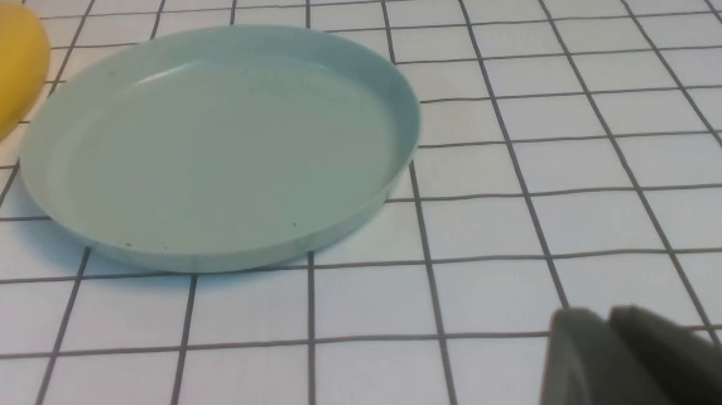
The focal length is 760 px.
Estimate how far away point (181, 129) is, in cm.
41.5
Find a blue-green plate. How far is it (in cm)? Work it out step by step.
Location: (226, 146)
Edge pixels: (23, 174), (418, 125)
Span in pixels = √((418 − 23)² + (174 − 125)²) = 398 px
Actual span ≈ 19.3 cm
Distance from the camera = focal length × actual span ÷ span in pixels = 760 × 19.3 ÷ 398 = 36.9 cm
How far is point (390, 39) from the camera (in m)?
0.494
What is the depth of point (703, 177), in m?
0.369
